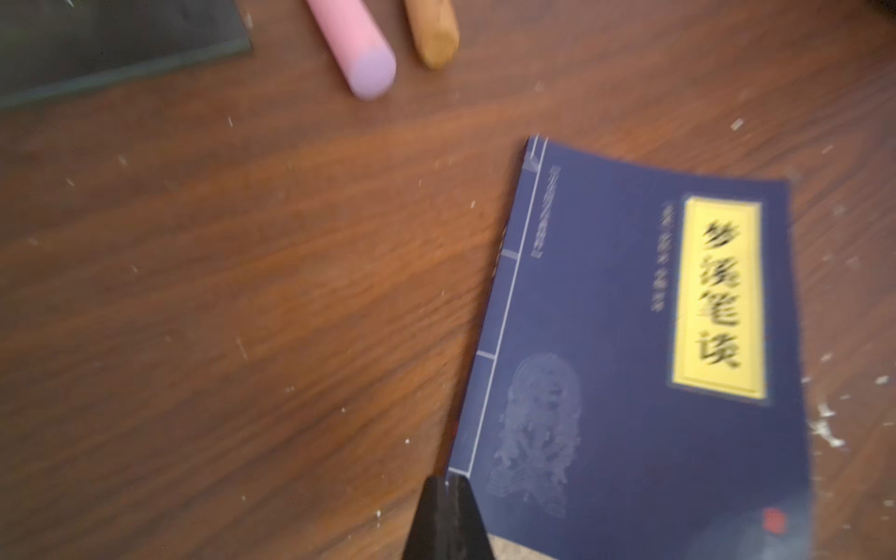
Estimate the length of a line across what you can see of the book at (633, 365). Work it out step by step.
True size ~ 14.5 cm
Opposite edges: (480, 337), (802, 397)
Size in pixels = sqrt((802 - 480)**2 + (397 - 337)**2) = 328 px
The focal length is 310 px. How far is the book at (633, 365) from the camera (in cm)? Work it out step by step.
Depth = focal length * true size / size in pixels = 310 * 14.5 / 328 = 13.7 cm
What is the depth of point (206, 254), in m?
0.141
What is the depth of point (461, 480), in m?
0.091
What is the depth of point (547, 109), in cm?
18.8
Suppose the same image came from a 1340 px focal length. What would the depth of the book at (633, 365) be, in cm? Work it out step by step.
Depth = focal length * true size / size in pixels = 1340 * 14.5 / 328 = 59.2 cm
